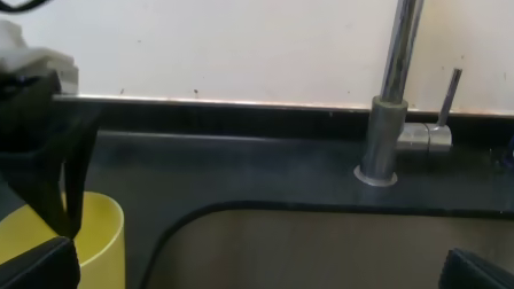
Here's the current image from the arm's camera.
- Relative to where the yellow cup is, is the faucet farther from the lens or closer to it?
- farther
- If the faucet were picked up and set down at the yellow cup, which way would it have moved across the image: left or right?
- left
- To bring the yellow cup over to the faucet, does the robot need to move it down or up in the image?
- up
